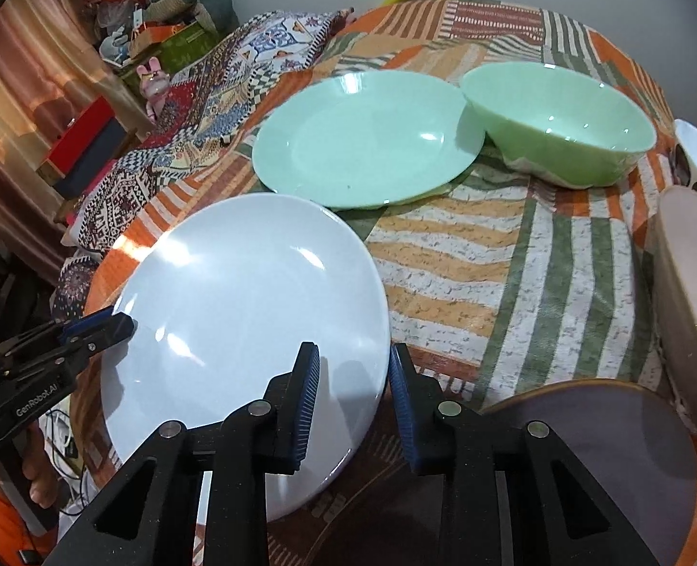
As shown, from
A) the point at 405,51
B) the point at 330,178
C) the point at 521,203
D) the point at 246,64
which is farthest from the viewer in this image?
the point at 246,64

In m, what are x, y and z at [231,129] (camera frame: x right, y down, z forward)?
(-0.192, -0.251, 0.414)

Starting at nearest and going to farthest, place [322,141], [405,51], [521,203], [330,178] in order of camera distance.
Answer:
[521,203] < [330,178] < [322,141] < [405,51]

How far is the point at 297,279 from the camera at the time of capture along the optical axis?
0.157 metres

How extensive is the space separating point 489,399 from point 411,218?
0.107 m

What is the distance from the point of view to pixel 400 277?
0.144 metres

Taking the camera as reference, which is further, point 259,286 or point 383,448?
point 259,286

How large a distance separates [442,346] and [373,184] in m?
0.117

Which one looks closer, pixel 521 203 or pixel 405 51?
pixel 521 203

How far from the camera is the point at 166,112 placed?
1.916ft

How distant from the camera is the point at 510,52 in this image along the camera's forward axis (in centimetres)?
26.5

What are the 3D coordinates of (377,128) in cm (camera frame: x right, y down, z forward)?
(2.3, -12.6, 21.7)

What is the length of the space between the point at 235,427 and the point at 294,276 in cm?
9.8

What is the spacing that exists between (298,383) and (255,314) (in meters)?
0.075

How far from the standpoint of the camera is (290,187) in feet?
0.633

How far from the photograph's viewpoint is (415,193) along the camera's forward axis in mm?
165

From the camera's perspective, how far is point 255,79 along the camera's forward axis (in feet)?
1.373

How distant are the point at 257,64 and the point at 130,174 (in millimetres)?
361

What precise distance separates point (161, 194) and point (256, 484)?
36.9cm

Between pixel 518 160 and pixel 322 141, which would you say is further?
pixel 322 141

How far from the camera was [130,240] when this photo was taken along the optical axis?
0.862 ft

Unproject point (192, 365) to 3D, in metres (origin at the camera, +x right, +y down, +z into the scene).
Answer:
(-0.093, 0.049, 0.155)

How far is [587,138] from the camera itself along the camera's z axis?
15.1 centimetres
